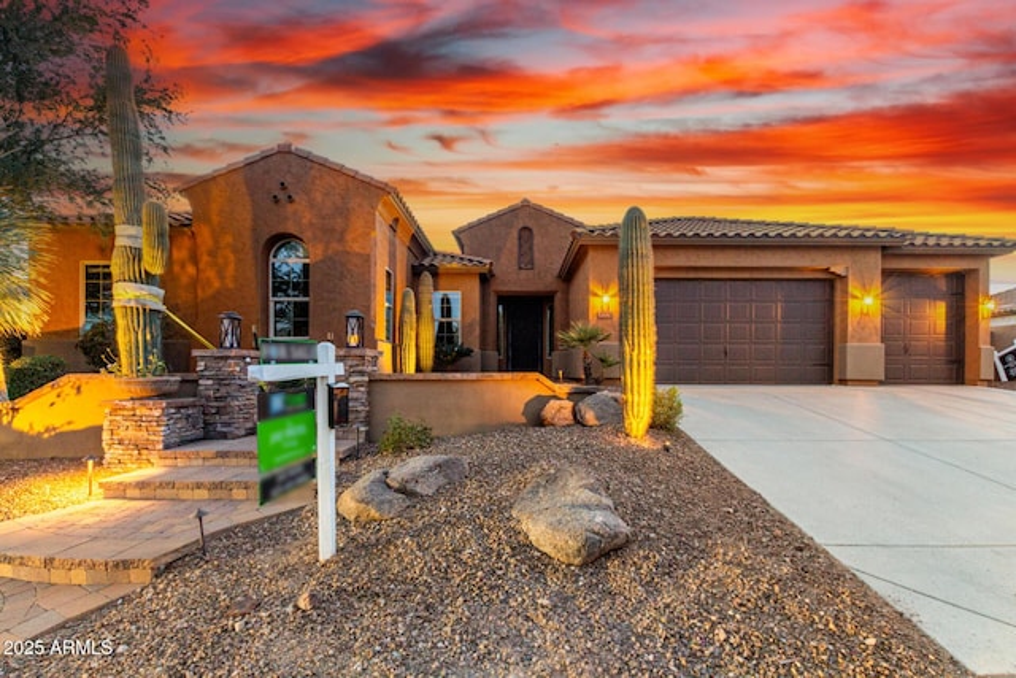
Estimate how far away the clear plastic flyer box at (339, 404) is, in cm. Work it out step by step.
Endpoints: (339, 382), (339, 427)
True span: about 35.3 cm
Span in the image = 427 - 382 = 45 px
Focal length: about 450 px
Depth = focal length * true span / span in the image = 450 * 35.3 / 45 = 353.0 cm
